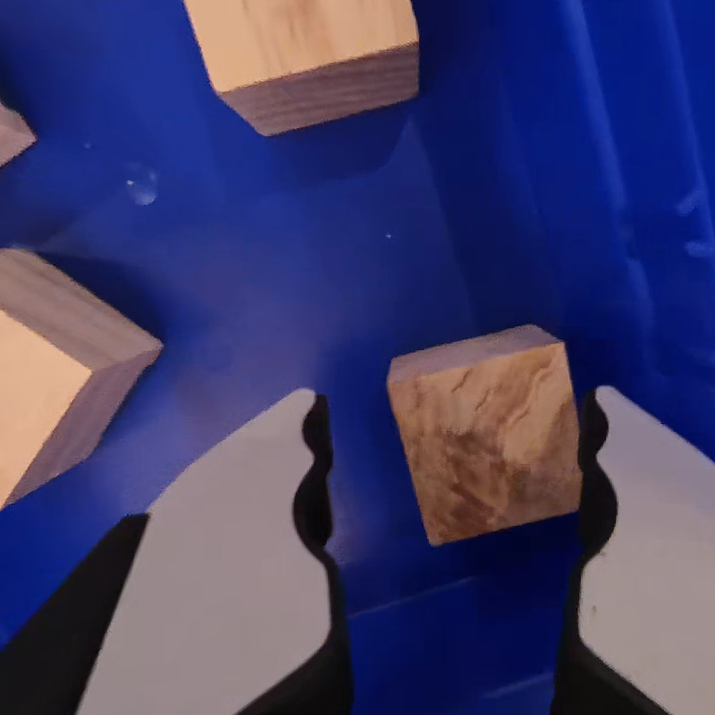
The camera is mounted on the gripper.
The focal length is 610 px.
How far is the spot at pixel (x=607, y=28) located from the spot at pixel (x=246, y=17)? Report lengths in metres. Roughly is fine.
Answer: That's roughly 0.06 m.
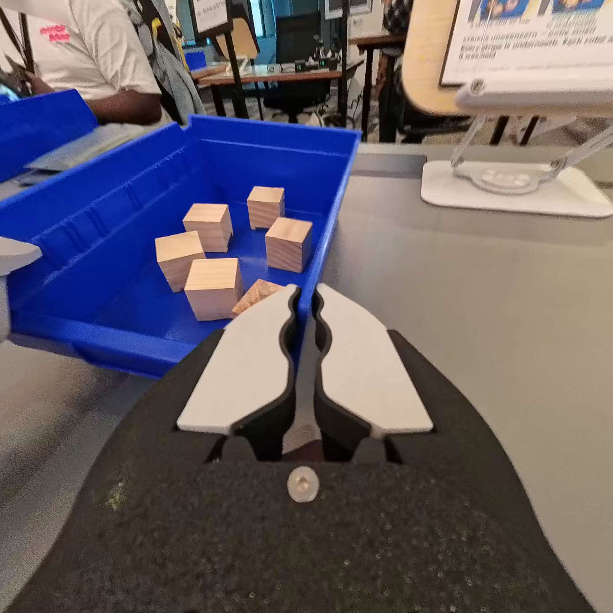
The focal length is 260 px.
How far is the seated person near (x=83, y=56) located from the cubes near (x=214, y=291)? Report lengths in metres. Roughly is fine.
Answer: That's roughly 1.12 m.
